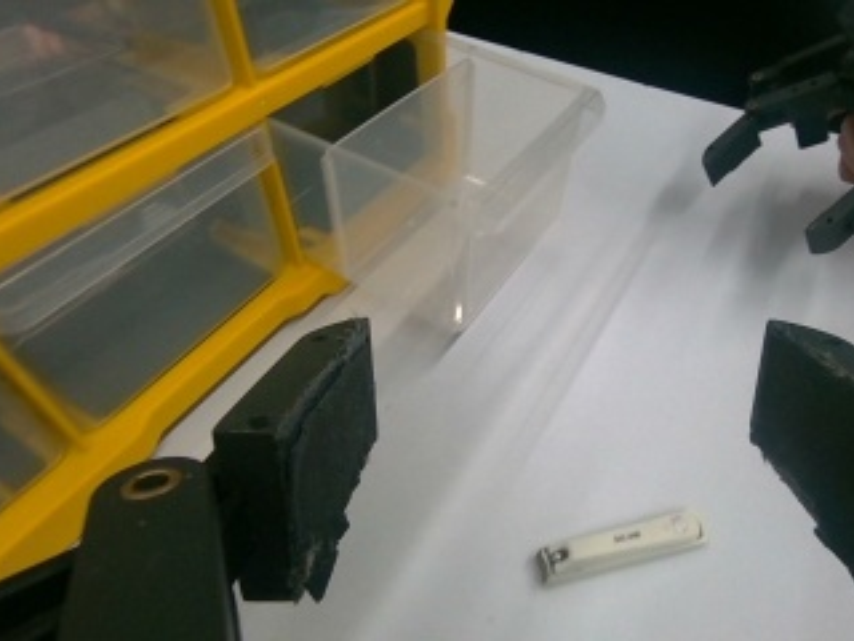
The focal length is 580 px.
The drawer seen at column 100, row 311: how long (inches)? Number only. 4
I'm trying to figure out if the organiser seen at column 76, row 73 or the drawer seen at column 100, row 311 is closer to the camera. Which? organiser
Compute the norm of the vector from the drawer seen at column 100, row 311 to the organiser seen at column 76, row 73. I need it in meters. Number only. 0.08
